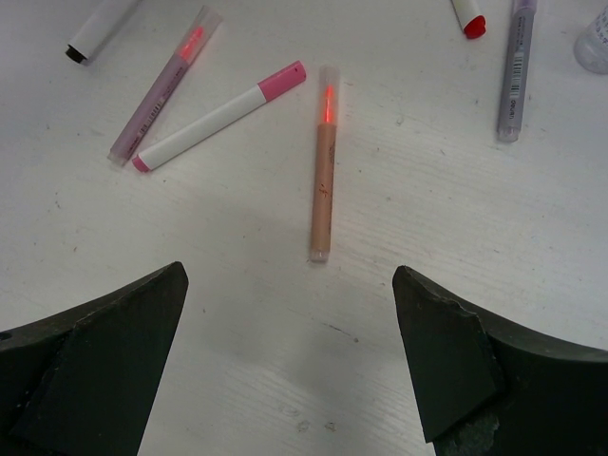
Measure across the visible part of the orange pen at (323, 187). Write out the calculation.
Real span ≈ 12.1 cm
Edge pixels: (319, 261), (330, 66)
Apparent span = √((330 - 319)² + (261 - 66)²) = 195 px
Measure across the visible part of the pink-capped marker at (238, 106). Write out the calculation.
Real span ≈ 12.2 cm
Edge pixels: (135, 167), (304, 68)
Apparent span = √((304 - 135)² + (167 - 68)²) = 196 px
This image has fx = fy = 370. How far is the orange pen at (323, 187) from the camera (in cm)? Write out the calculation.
Distance from the camera = focal length × real span / apparent span = 370 × 12.1 / 195 = 23.0 cm
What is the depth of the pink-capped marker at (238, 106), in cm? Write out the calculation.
Distance from the camera = focal length × real span / apparent span = 370 × 12.2 / 196 = 23.0 cm
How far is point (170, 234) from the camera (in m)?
0.230
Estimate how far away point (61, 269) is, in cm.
23.5
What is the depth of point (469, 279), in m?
0.206
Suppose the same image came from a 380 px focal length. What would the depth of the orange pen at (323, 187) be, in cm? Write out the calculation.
Distance from the camera = focal length × real span / apparent span = 380 × 12.1 / 195 = 23.6 cm
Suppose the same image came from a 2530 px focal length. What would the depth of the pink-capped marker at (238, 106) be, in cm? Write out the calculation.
Distance from the camera = focal length × real span / apparent span = 2530 × 12.2 / 196 = 157.5 cm
